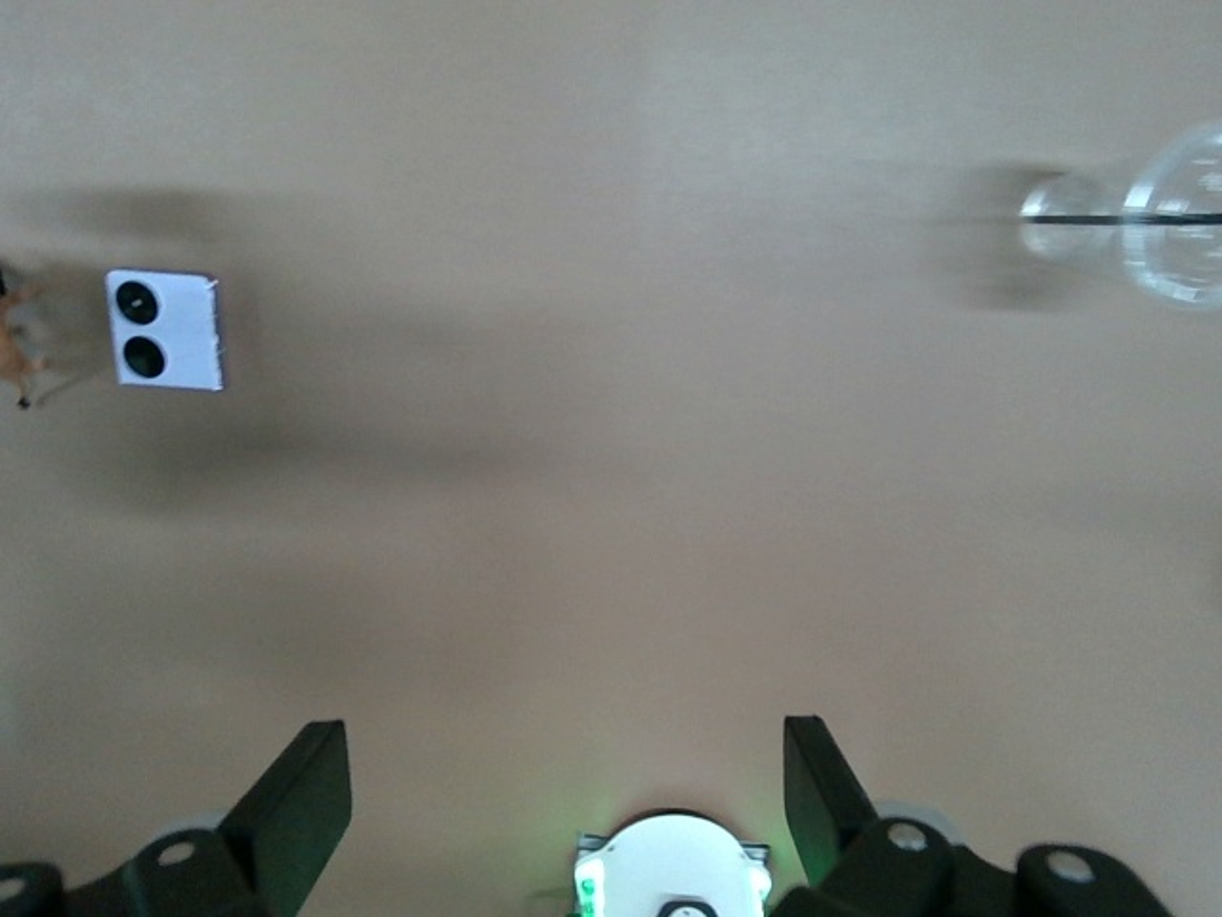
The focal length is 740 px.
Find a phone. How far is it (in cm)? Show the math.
Pixel: (165, 331)
Endpoints: (164, 272), (164, 386)
Span in pixels = 386 - 272 = 114 px
Actual span ≈ 8.4 cm
Depth = focal length · actual span / span in pixels = 740 · 8.4 / 114 = 54.5 cm
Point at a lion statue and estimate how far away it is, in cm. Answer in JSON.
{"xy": [6, 348], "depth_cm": 54.5}
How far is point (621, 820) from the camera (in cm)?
70.0
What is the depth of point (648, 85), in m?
0.50
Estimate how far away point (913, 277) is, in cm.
54.3
